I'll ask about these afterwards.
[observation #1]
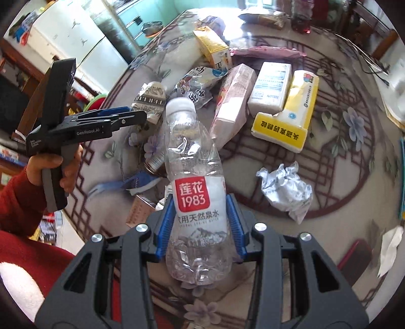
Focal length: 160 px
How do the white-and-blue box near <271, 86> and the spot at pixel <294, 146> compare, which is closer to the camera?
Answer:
That would be the spot at pixel <294, 146>.
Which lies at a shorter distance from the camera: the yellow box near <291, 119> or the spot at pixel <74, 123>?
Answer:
I'd say the spot at pixel <74, 123>.
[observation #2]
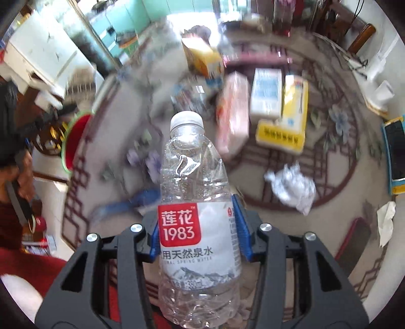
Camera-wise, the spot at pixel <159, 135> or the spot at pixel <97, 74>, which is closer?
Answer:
Closer: the spot at pixel <159, 135>
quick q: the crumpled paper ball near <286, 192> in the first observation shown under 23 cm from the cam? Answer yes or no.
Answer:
Yes.
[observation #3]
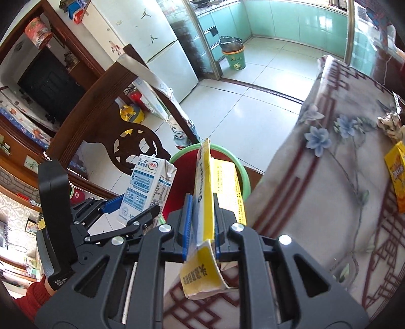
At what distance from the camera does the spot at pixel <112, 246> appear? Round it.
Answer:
Its depth is about 6 cm.
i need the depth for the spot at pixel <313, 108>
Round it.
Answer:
I'd estimate 26 cm.
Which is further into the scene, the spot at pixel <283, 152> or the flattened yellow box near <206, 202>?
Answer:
The spot at pixel <283, 152> is the farther one.
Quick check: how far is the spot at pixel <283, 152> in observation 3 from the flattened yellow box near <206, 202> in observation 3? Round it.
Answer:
My estimate is 22 cm.
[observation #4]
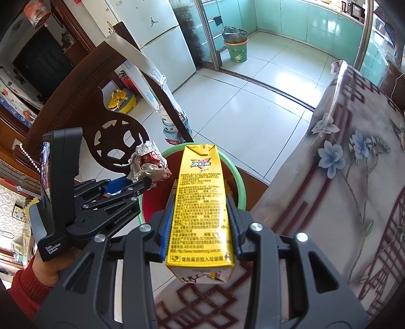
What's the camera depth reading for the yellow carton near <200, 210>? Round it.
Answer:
Roughly 10 cm from the viewpoint.
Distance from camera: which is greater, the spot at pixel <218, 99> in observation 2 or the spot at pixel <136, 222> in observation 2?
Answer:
The spot at pixel <218, 99> in observation 2 lies farther out.
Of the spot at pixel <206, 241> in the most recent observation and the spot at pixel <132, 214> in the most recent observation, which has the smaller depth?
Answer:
Looks like the spot at pixel <206, 241> in the most recent observation.
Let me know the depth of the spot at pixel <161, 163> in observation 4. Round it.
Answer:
That's 23 cm.
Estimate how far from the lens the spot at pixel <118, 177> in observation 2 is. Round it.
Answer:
About 27 cm from the camera.
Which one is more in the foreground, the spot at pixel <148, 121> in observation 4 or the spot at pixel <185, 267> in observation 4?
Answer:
Closer: the spot at pixel <185, 267> in observation 4
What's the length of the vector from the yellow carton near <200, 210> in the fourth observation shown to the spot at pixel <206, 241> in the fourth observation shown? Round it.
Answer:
It comes to 2 cm.
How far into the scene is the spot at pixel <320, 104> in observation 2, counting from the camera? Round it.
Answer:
Approximately 25 cm.
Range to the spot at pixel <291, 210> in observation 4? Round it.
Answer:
It's 18 cm away.
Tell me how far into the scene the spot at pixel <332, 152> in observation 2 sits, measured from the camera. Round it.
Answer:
I'd estimate 22 cm.
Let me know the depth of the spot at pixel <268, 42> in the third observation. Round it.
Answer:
The depth is 172 cm.
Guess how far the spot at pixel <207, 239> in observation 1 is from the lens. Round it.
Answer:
The camera is 11 cm from the spot at pixel <207, 239> in observation 1.
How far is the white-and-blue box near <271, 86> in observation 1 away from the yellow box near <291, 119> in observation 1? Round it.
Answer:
Roughly 7 cm.
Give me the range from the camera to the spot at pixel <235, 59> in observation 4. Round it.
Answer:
Somewhere near 145 cm.
